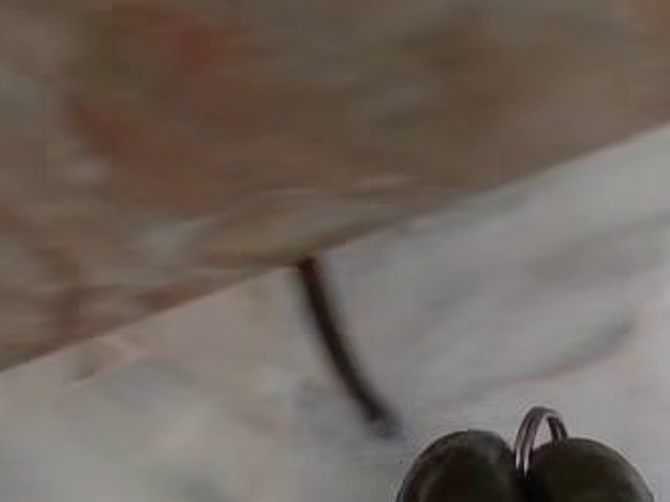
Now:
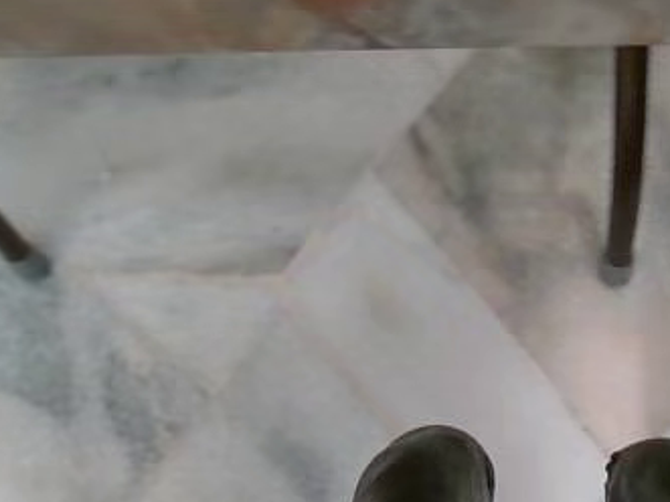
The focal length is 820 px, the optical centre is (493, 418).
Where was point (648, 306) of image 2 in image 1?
out of view
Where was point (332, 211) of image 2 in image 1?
[652, 279]
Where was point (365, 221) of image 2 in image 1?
out of view
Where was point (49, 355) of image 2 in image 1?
hidden
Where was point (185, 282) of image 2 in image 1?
[532, 390]
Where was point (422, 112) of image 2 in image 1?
out of view
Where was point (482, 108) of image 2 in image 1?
out of view
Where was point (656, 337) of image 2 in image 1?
out of view
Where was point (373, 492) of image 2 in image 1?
on the gripper
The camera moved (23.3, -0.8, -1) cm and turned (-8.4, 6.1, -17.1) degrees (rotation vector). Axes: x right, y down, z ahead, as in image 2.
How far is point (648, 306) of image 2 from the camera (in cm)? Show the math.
In image 1: out of view, so can't triangulate
Depth ≈ 65.5 cm
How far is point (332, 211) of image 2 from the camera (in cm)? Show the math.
In image 1: (652, 279)
Lens distortion: small
Corrected for the turn = (652, 279) rotated by (8.4, -6.1, 17.1) degrees = (620, 198)
Disparity in x = 620 − 332 = 288 px
Pixels from centre = 620 − 493 = 127 px
Depth = (focal length × move right − pixels from centre × move ahead) ÷ disparity = (820 × 23.3 − 127 × (-1)) ÷ 288 = (19106 − (-127)) ÷ 288 = 19233 ÷ 288 = 66.8 cm
